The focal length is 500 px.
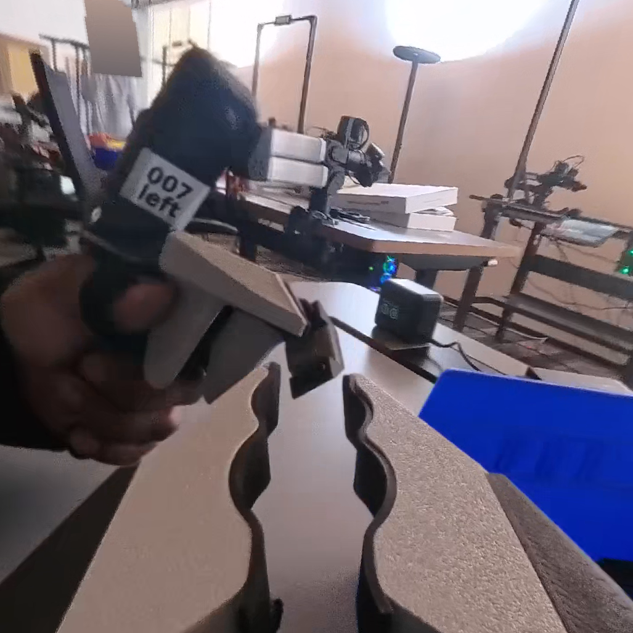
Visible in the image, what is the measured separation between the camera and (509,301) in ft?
11.10

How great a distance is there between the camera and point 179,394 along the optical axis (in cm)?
23.2

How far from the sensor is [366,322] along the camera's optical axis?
2.173 ft

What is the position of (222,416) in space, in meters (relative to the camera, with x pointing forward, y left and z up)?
(0.108, 0.021, -0.023)

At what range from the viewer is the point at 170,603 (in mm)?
63

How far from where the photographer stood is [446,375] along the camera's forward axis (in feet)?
0.80

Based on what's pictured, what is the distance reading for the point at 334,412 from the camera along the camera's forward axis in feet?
1.32

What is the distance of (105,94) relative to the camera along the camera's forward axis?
5269 mm

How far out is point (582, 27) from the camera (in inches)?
143.10

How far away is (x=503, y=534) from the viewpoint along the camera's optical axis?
0.08 m

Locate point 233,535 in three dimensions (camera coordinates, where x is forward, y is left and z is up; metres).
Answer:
(0.075, 0.013, -0.036)
